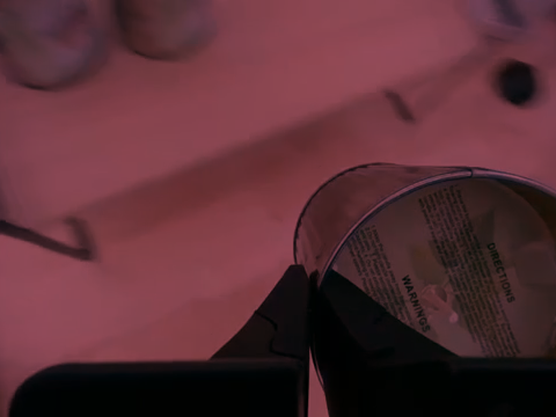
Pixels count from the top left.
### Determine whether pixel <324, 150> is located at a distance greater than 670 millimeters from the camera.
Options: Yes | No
No

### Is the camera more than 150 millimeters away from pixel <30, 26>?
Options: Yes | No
Yes

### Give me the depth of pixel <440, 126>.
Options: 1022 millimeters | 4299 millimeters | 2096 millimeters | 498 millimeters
498 millimeters

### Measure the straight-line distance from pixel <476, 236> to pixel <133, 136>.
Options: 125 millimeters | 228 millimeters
228 millimeters

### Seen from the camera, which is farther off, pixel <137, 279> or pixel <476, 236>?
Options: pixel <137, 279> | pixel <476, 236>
pixel <137, 279>

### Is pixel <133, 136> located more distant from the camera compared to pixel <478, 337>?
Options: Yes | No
Yes

